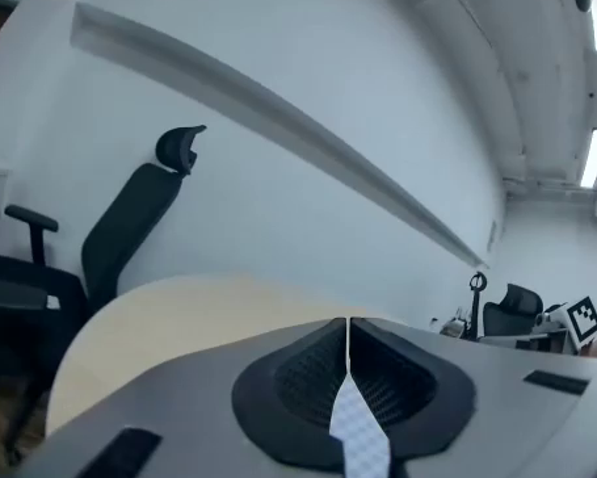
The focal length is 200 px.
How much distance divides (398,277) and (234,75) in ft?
6.037

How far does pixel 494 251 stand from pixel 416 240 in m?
2.746

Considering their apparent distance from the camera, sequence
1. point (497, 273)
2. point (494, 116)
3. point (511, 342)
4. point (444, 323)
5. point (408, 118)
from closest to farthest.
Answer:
point (511, 342) → point (408, 118) → point (494, 116) → point (444, 323) → point (497, 273)

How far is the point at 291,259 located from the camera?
1152 mm

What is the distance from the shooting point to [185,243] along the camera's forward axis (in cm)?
91.2

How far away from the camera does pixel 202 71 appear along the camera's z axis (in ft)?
2.443

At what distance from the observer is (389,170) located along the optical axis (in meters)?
1.142

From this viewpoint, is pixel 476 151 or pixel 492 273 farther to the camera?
pixel 492 273

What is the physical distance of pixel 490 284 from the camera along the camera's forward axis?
2.742m

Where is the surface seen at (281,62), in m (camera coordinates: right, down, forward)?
(-0.125, -0.817, 0.749)

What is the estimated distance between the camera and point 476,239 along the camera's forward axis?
2082mm

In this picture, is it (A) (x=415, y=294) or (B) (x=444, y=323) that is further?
(B) (x=444, y=323)

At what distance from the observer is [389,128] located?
107.8 cm

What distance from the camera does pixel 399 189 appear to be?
4.200ft

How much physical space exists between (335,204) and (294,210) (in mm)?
271

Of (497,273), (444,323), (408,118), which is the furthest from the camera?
(497,273)

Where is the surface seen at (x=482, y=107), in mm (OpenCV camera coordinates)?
(2209, -1659, 1479)

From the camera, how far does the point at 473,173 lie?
67.71 inches

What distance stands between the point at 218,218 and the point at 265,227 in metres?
0.237

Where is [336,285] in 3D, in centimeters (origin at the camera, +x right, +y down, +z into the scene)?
(25.0, 32.1, 132.9)

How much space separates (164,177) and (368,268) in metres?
1.328

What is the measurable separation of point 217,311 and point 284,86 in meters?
0.930
